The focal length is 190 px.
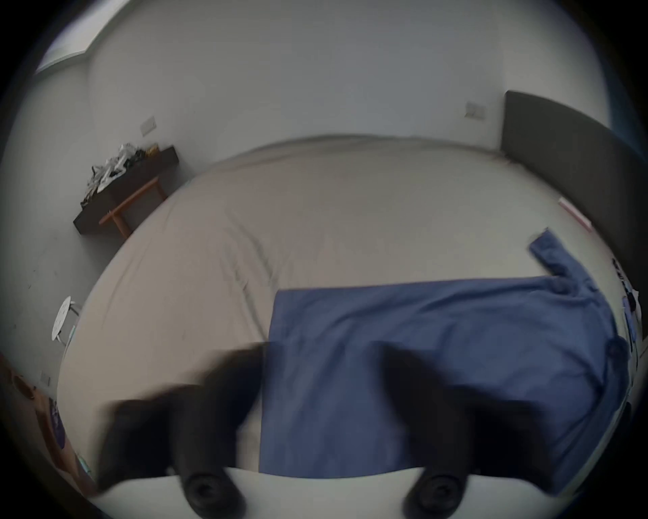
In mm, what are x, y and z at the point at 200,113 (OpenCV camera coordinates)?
(-866, -1028, 896)

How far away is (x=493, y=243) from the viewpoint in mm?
354

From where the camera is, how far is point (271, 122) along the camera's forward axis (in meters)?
1.012

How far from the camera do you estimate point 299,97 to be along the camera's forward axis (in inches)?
35.28

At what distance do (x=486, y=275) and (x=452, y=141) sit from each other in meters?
1.265

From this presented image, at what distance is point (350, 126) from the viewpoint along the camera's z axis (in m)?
1.035

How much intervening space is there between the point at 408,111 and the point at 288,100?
2.513 feet

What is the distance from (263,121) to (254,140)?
0.510 feet

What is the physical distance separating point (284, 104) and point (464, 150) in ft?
3.762

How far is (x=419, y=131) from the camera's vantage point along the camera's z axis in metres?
1.002

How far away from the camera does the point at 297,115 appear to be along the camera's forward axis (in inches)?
38.88

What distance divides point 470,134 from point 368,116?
790 mm

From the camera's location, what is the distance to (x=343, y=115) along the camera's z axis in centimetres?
98.1

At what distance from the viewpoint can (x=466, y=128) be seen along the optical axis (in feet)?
2.964

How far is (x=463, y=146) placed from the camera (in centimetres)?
90.4

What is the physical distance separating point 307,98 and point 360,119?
0.359 metres

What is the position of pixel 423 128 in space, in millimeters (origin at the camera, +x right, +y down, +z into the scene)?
(668, -886, 982)

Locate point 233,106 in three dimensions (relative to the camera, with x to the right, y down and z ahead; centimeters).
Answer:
(-59.8, -100.9, 90.5)
